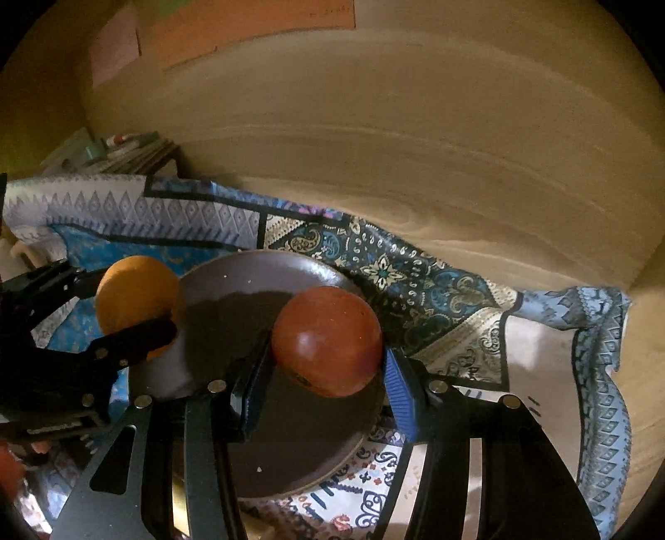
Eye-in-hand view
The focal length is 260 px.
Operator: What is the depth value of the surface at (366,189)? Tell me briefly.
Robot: I'd estimate 20.0 cm.
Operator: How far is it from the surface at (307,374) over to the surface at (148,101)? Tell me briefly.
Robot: About 32.7 cm.
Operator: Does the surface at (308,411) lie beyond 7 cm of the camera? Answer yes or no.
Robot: Yes.
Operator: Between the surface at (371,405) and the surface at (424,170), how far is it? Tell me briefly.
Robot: 16.3 cm
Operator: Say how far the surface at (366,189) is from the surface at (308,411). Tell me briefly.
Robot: Best guess: 17.1 cm.
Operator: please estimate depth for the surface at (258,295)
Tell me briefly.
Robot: Estimated at 20.4 cm.
